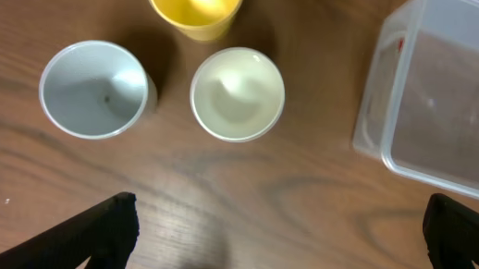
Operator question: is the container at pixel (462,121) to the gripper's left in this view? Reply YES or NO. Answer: NO
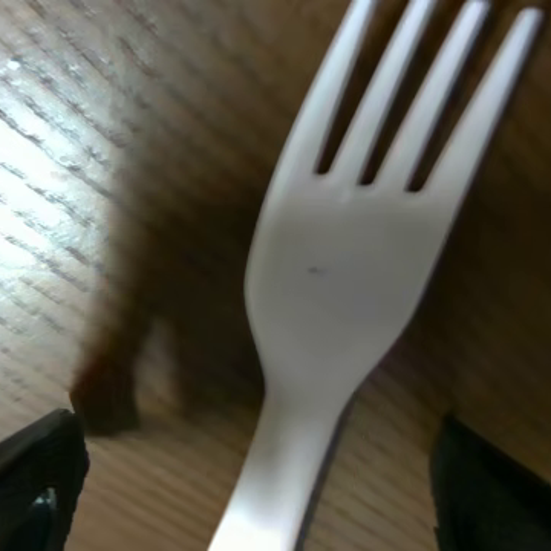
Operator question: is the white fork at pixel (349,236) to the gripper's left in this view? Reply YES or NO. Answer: NO
